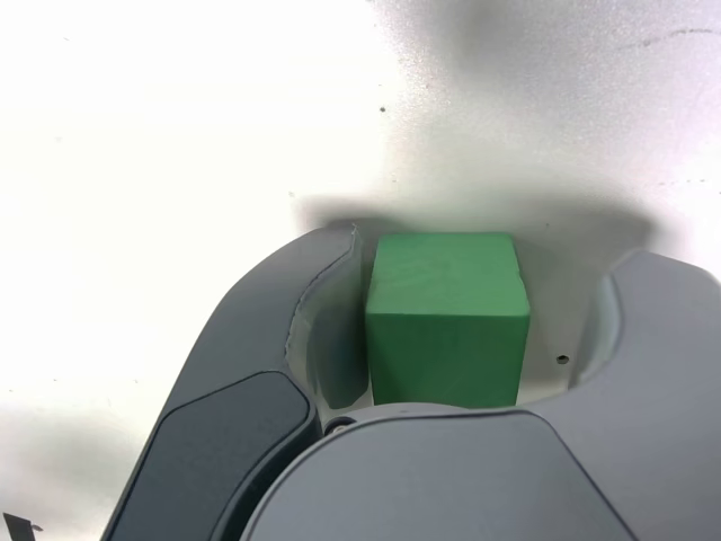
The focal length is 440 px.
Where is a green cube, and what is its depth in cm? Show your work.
Position in the image: (447, 315)
Edges: (366, 320), (528, 320)
Size in the image = 528 - 366 = 162 px
True size ≈ 3.7 cm
Depth = focal length * true size / size in the image = 440 * 3.7 / 162 = 10.0 cm
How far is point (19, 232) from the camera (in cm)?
16.3
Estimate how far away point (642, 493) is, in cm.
4.9
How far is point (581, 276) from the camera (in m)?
0.136
